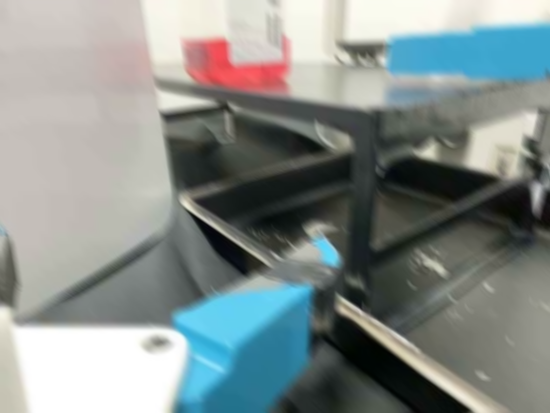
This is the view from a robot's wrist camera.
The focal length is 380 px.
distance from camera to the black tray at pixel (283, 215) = 0.406 m
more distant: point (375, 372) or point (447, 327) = point (447, 327)
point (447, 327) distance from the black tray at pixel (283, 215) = 0.197 m
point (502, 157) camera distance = 0.468 m
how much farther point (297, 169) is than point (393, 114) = 0.245 m
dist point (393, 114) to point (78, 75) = 0.212 m
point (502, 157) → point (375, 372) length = 0.373 m
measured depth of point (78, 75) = 0.265 m
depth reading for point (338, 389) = 0.211 m
